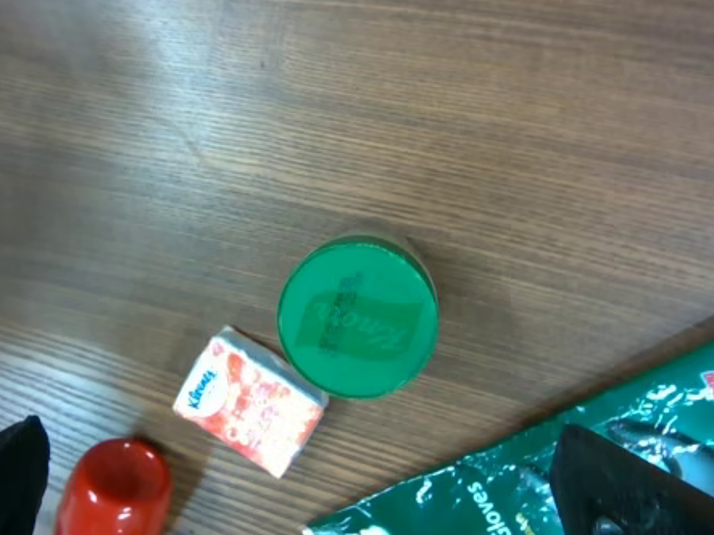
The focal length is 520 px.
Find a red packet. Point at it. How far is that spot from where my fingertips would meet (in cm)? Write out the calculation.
Where the fingertips would meet: pixel (298, 448), depth ≈ 9.5 cm
Red packet: pixel (249, 400), depth ≈ 28.8 cm
Forward = object depth - fingertip depth = 28.8 - 9.5 = 19.3 cm
Right of the fingertips ≈ -2.8 cm
Down from the fingertips ≈ 4.5 cm
Total distance = √(forward² + right² + down²) = √(19.3² + (-2.8)² + 4.5²) = 20.0 cm
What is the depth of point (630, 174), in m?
0.261
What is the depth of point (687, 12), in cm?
24.8
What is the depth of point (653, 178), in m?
0.260
